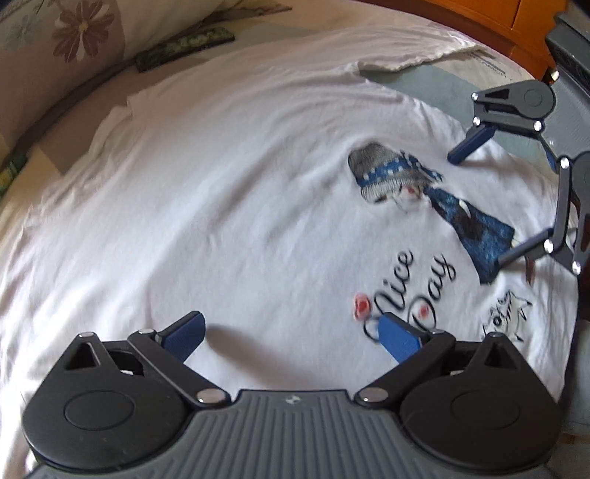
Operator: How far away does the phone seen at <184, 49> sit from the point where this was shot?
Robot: Approx. 0.325 metres.
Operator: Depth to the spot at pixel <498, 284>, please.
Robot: Approx. 0.162 metres.
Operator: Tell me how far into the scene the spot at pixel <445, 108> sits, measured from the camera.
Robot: Approx. 0.253 metres.
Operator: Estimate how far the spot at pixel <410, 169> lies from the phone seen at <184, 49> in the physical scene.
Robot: Approx. 0.370 metres.
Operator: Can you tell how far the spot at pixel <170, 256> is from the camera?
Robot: Approx. 0.172 metres.
